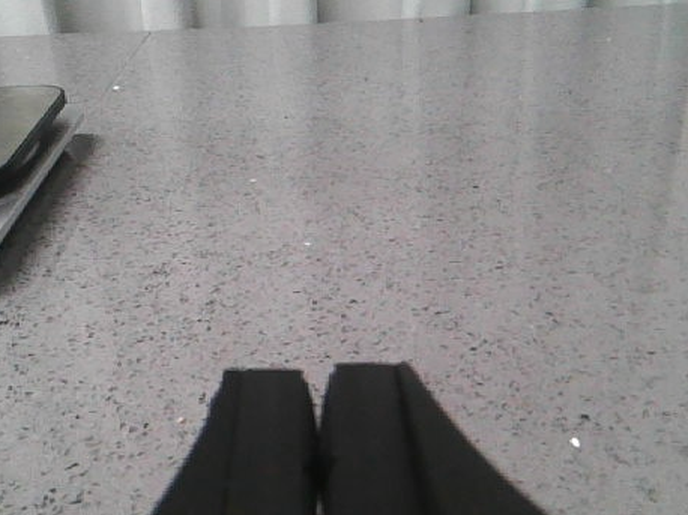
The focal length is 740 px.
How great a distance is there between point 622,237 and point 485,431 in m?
0.151

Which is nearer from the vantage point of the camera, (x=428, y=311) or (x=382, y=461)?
(x=382, y=461)

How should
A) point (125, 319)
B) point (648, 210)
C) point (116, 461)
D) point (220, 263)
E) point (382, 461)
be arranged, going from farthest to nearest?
point (648, 210) > point (220, 263) > point (125, 319) > point (116, 461) > point (382, 461)

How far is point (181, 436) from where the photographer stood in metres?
0.236

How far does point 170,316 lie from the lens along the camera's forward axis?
293mm

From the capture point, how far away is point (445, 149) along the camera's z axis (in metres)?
0.443

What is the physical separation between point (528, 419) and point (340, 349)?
70 millimetres

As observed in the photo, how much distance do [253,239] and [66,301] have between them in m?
0.089

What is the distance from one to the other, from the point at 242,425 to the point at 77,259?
268 mm

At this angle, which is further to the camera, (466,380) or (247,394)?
(466,380)

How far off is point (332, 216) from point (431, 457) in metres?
0.287

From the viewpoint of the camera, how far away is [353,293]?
306 mm

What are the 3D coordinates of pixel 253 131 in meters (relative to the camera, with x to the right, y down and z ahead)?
(-0.059, -0.082, 0.477)

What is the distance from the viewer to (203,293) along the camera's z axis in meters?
0.307

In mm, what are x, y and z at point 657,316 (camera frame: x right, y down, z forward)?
(119, 22, 293)

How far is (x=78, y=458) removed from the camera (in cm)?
22.7

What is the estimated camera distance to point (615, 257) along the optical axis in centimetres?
33.2

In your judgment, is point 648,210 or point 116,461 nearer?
point 116,461

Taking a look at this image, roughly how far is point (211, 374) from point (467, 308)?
10.4 centimetres

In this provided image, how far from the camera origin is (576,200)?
1.252 feet

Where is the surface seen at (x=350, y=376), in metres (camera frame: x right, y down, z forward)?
(0.001, 0.017, 0.104)

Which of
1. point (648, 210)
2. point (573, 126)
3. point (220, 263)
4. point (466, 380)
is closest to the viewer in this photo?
point (466, 380)

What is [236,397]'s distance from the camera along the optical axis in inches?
3.81
